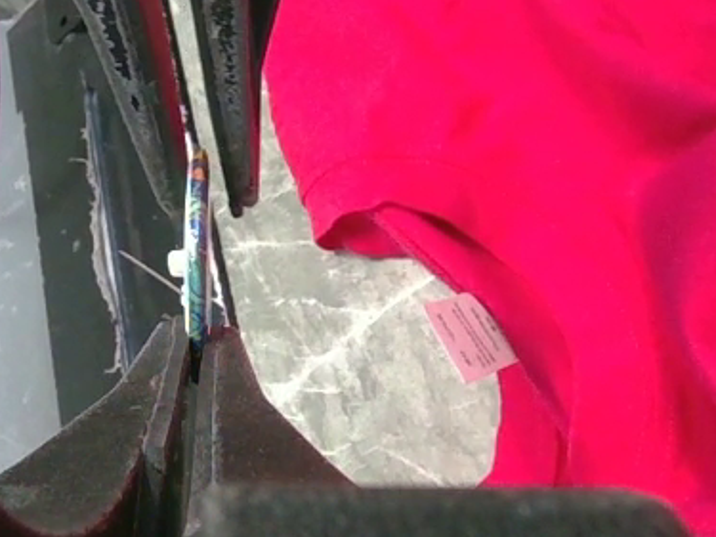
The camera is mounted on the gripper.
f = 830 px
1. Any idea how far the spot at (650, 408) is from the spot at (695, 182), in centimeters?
about 6.1 cm
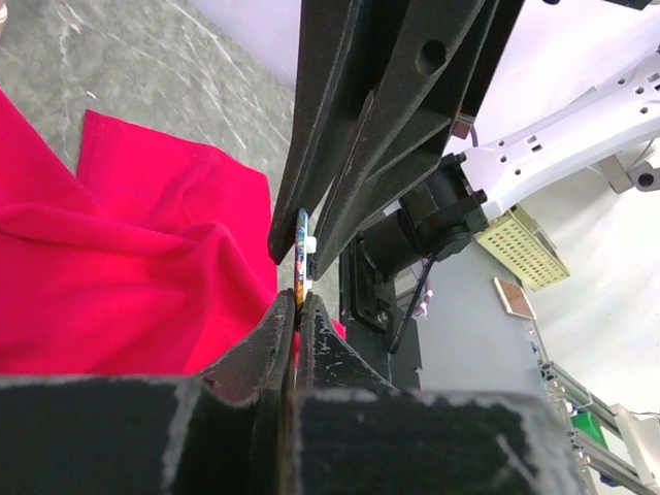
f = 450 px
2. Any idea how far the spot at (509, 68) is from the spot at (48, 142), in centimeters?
about 61.9 cm
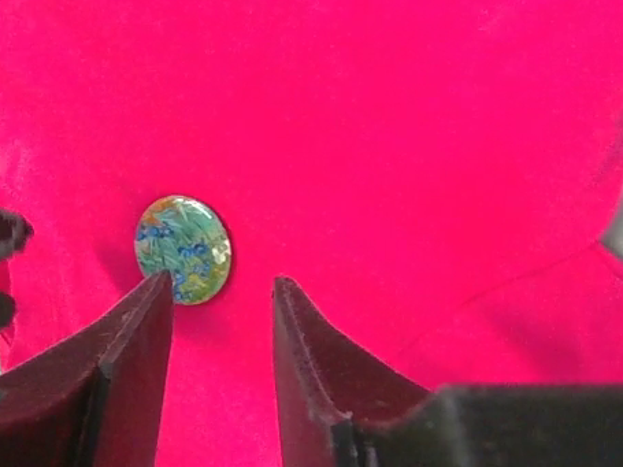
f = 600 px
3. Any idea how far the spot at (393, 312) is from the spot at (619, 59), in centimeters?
about 9.9 cm
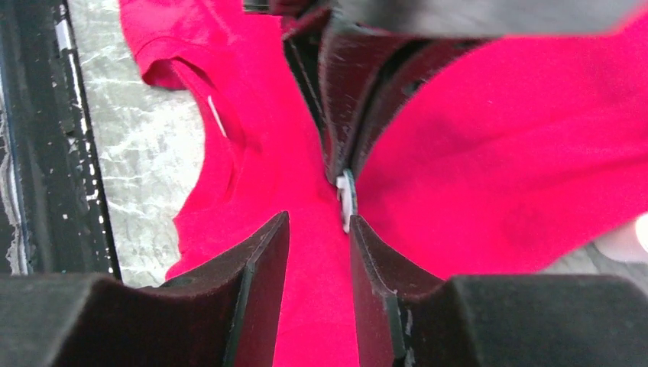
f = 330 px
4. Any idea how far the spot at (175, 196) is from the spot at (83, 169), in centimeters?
about 8.2 cm
